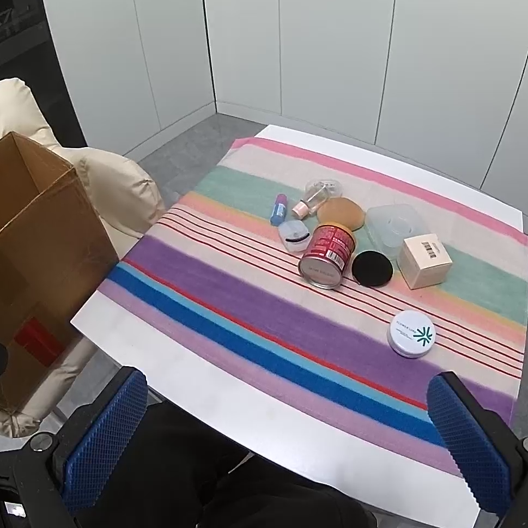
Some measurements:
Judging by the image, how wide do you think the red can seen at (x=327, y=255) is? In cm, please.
4.9
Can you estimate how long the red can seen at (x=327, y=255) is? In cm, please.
7.9
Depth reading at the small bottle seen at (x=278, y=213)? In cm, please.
46.5
